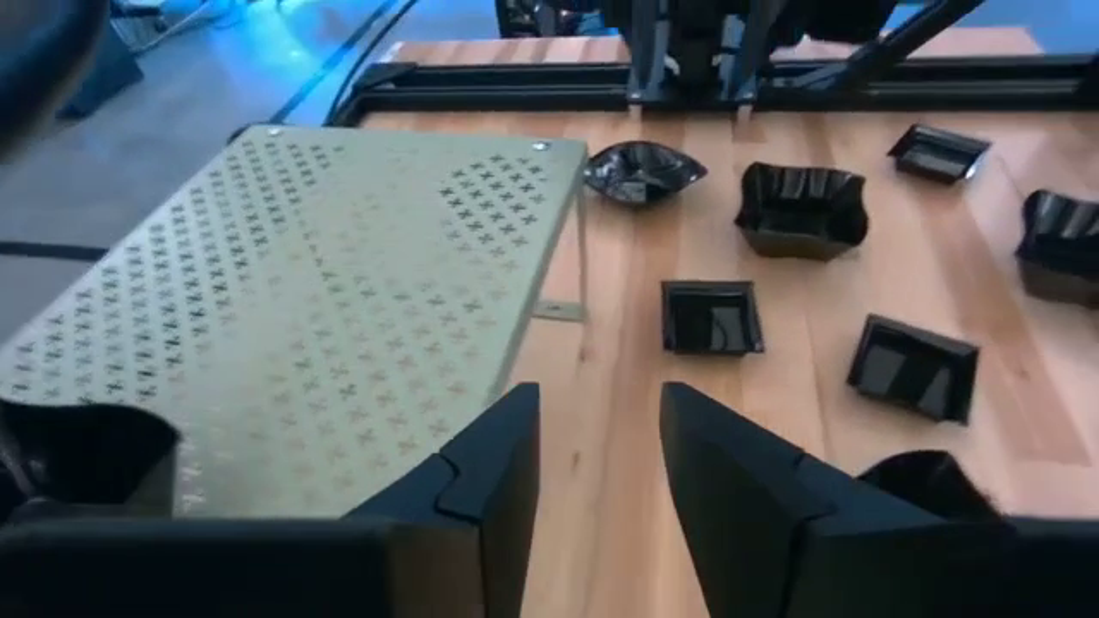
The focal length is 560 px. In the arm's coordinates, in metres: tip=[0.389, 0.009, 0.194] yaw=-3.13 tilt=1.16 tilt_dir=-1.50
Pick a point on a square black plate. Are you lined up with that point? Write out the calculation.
Square black plate: pixel (711, 318)
Going straight down, the gripper lands: below the image
Error right in the image ≈ 0.069 m
Error up in the image ≈ 0.199 m
Image right, in the arm's axes = (cos(yaw), sin(yaw)) = (cos(-3.13), sin(-3.13)) = (-1.000, -0.012)
Image up, in the arm's axes = (-sin(yaw), cos(yaw)) = (0.012, -1.000)
Move = error right × image right + error up × image up = 0.069 × (-1.000, -0.012) + 0.199 × (0.012, -1.000) = (-0.067, -0.200) m
Goal = tip + move = (0.389, 0.009) + (-0.067, -0.200) = (0.322, -0.191) m
Length of the move = √((-0.067)² + (-0.200)²) = 0.211 m
Lined up (within 0.02 m)? 0.211 ≥ 0.02, so no
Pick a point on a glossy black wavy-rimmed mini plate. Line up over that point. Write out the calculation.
Glossy black wavy-rimmed mini plate: pixel (802, 220)
Going straight down, the gripper lands: below the image
Error right in the image ≈ 0.154 m
Error up in the image ≈ 0.284 m
Image right, in the arm's axes = (cos(yaw), sin(yaw)) = (cos(-3.13), sin(-3.13)) = (-1.000, -0.012)
Image up, in the arm's axes = (-sin(yaw), cos(yaw)) = (0.012, -1.000)
Move = error right × image right + error up × image up = 0.154 × (-1.000, -0.012) + 0.284 × (0.012, -1.000) = (-0.151, -0.286) m
Goal = tip + move = (0.389, 0.009) + (-0.151, -0.286) = (0.238, -0.277) m
Length of the move = √((-0.151)² + (-0.286)²) = 0.323 m
Lined up already (within 0.02 m)? 0.323 ≥ 0.02, so no
